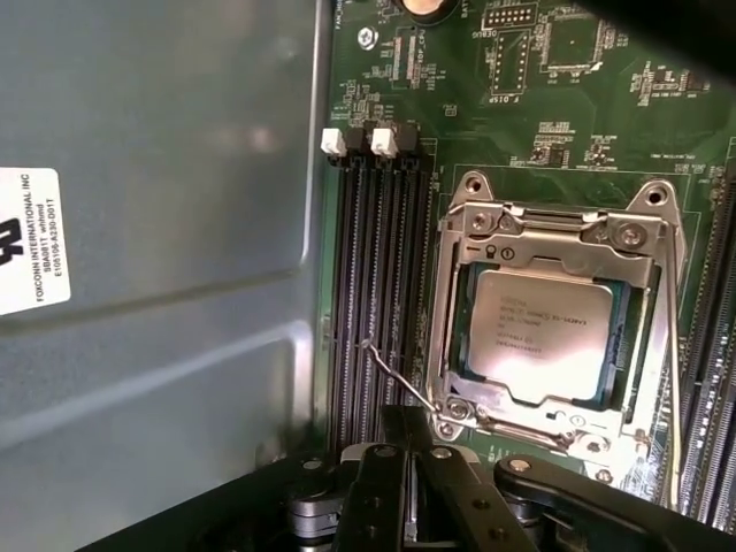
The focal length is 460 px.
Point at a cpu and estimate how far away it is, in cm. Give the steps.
Location: (541, 338)
Edges: (470, 330), (606, 349)
Size in the image = sqrt((606 - 470)**2 + (349 - 330)**2) = 137 px
Real size ~ 4.3 cm
Distance = focal length * real size / size in the image = 460 * 4.3 / 137 = 14.4 cm
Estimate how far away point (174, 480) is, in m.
0.147
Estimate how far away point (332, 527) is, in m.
0.108
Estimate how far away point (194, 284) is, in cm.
13.8
